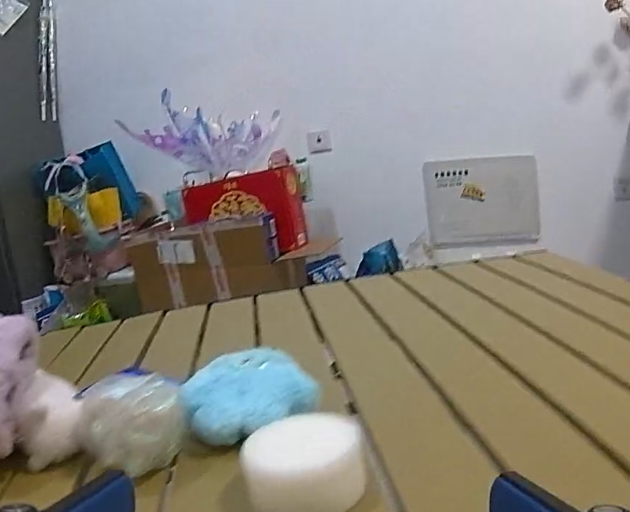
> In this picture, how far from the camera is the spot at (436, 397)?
approx. 1 ft
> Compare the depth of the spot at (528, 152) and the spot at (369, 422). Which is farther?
the spot at (528, 152)
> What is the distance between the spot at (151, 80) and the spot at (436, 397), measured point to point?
approx. 7 ft
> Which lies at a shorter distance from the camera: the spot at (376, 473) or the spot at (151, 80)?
the spot at (376, 473)
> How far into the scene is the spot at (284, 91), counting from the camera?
approx. 7 ft
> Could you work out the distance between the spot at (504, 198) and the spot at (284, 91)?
approx. 3 ft
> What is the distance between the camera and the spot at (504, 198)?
approx. 6 ft
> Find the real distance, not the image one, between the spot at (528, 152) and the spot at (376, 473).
approx. 6 ft
